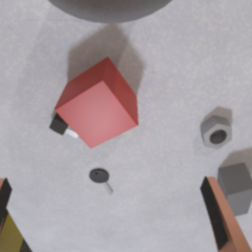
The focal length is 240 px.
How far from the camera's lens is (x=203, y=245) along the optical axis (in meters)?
0.44

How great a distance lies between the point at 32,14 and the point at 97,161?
185 millimetres

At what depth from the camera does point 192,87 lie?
0.748 feet

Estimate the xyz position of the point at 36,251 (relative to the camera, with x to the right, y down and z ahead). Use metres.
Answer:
(-0.208, 0.305, 0.483)

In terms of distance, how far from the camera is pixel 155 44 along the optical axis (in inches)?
7.96

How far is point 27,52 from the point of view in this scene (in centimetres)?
20.6

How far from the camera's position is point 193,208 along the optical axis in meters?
0.35

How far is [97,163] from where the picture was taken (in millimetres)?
291

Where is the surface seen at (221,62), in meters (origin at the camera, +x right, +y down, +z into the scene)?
(0.093, -0.060, 0.211)

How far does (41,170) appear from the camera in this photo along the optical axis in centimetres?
30.3

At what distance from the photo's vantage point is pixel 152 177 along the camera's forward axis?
306 mm

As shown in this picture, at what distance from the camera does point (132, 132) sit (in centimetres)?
26.2

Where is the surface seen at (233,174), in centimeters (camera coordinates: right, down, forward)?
(13.8, 6.4, 28.0)
